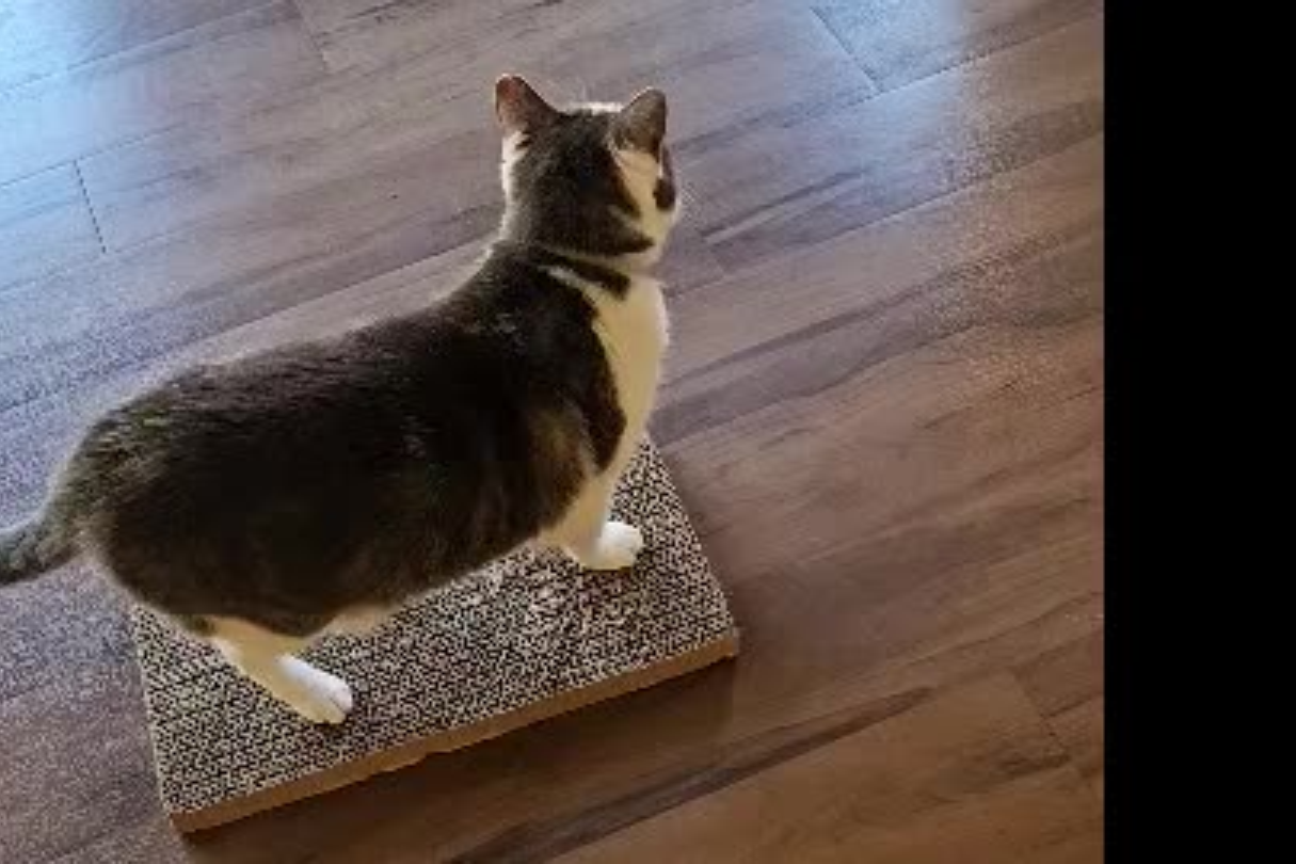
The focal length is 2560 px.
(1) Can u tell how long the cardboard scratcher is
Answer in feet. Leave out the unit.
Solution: 1.3
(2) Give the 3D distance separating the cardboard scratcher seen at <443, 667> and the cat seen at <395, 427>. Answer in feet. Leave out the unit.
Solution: 0.9
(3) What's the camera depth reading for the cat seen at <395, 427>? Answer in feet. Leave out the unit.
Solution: 5.0
